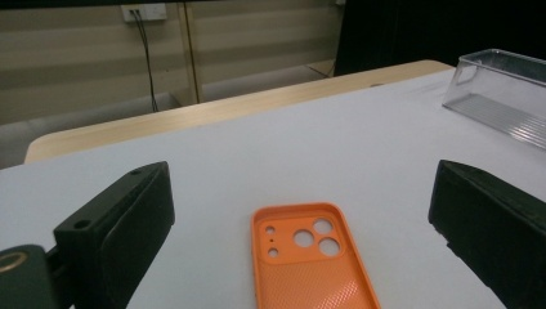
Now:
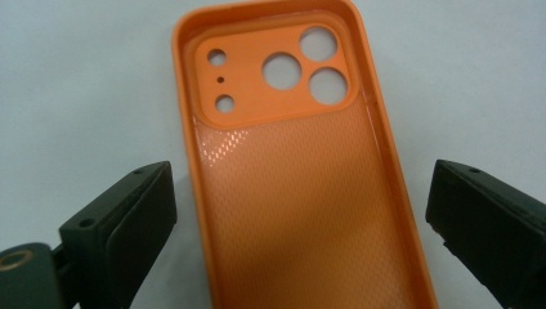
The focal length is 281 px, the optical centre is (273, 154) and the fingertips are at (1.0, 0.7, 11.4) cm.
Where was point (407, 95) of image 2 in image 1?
[375, 254]
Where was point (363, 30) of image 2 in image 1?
[345, 220]
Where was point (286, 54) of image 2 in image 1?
[306, 230]
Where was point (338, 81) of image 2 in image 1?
[334, 244]
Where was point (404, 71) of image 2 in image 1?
[372, 241]
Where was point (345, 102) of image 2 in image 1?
[338, 255]
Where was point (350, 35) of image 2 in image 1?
[339, 222]
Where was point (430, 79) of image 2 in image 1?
[388, 245]
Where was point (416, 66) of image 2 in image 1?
[378, 239]
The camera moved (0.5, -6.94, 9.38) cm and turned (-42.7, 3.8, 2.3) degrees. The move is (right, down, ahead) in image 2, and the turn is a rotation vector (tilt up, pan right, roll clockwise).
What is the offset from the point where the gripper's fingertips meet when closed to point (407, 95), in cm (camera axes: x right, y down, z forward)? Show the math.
Same point in image 1: (375, 254)
Lens distortion: small
Corrected for the turn = (375, 254) rotated by (42.7, -3.8, -2.3) degrees = (356, 30)
Disparity in y = 30 - 95 = -65 px
Pixels from centre = 30 - 154 = -124 px
Depth = (focal length * move down - pixels from centre * move ahead) / disparity = (281 * (-6.94) - (-124) * 9.38) / (-65) = (-1950.14 - (-1163.12)) / (-65) = -787.02 / (-65) = 12.1 cm
Right of the camera = (x - centre x) * depth / focal length = (407 - 273) * 12.1 / 281 = 5.8 cm
Down from the camera = (y - centre y) * depth / focal length = (95 - 154) * 12.1 / 281 = -2.5 cm
Offset = (right, down, depth) - fingertips = (5.8, -2.5, 12.1) - (1.0, 0.7, 11.4) = (4.8, -3.2, 0.7) cm
Between the fingers? no
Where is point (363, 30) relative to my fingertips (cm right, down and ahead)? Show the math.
Same point in image 1: (345, 220)
Lens distortion: small, but the parallax is too slight for a reliable depth
Estimated depth ~ 11.9 cm
Right of the camera = (x - centre x) * depth / focal length = (363 - 273) * 11.9 / 281 = 3.8 cm
Down from the camera = (y - centre y) * depth / focal length = (30 - 154) * 11.9 / 281 = -5.3 cm
Offset = (right, down, depth) - fingertips = (3.8, -5.3, 11.9) - (1.0, 0.7, 11.4) = (2.8, -6.0, 0.5) cm
Between the fingers? no
